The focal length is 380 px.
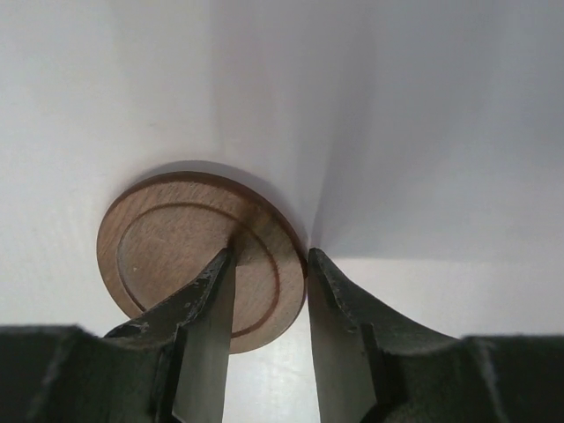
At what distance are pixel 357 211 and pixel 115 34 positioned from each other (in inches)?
4.04

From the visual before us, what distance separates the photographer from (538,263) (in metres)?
0.14

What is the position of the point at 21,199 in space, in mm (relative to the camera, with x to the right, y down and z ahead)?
(-110, -5, 158)

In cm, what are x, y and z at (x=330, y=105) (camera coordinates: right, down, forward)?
(1.6, -3.5, 12.5)

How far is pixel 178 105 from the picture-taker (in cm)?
13.1

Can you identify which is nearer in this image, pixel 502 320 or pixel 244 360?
pixel 502 320

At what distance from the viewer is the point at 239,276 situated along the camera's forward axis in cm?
15.4

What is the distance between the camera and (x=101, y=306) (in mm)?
180

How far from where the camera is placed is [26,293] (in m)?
0.18

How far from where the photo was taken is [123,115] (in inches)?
5.33

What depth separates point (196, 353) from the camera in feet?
0.23

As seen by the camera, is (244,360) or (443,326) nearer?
(443,326)

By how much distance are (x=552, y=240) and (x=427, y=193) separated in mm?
49

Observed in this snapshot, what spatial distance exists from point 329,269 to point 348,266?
0.125 ft

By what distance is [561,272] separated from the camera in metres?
0.14

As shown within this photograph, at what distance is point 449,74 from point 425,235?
2.24 inches
